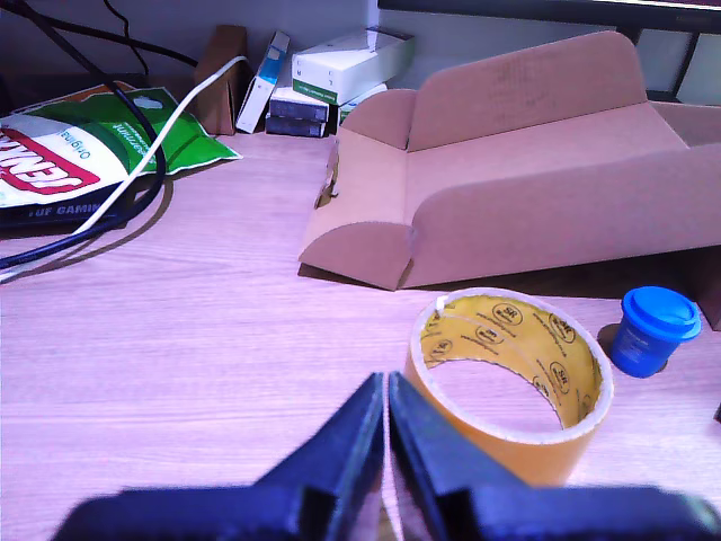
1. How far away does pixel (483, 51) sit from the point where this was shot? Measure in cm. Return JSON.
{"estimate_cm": 56.9}
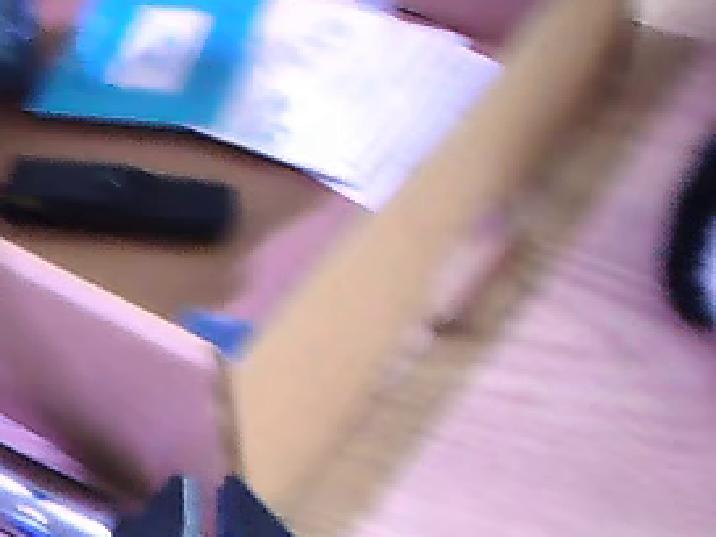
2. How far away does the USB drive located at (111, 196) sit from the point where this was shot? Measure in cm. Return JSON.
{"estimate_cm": 33.0}
